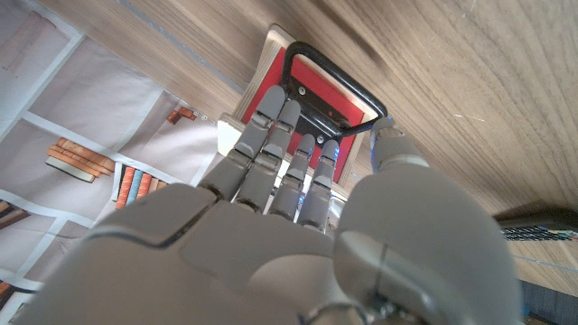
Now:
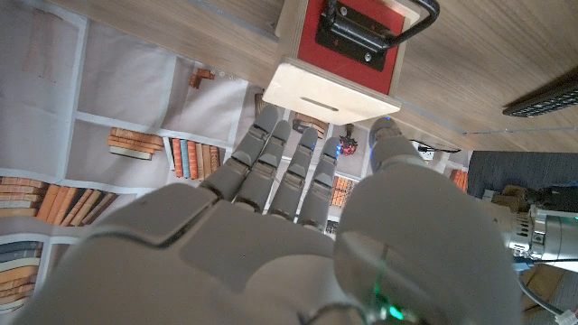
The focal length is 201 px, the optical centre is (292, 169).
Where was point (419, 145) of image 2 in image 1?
hidden
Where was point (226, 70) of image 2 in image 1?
[209, 116]
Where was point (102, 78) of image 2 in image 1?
[74, 87]
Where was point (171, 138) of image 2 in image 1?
[125, 165]
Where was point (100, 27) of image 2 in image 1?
[94, 45]
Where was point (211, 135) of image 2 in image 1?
[173, 174]
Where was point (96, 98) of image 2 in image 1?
[56, 105]
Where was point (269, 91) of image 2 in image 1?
[223, 146]
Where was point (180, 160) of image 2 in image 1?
[127, 191]
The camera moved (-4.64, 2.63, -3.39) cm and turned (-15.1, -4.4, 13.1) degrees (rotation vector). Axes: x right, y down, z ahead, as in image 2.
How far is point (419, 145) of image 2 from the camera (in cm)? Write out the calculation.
Match in image 1: hidden, so can't triangulate
Depth ≈ 79.8 cm
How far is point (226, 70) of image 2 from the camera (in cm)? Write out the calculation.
Match in image 1: (209, 116)
Lens distortion: small, but non-square pixels can throw off triangulation
Depth ≈ 56.0 cm
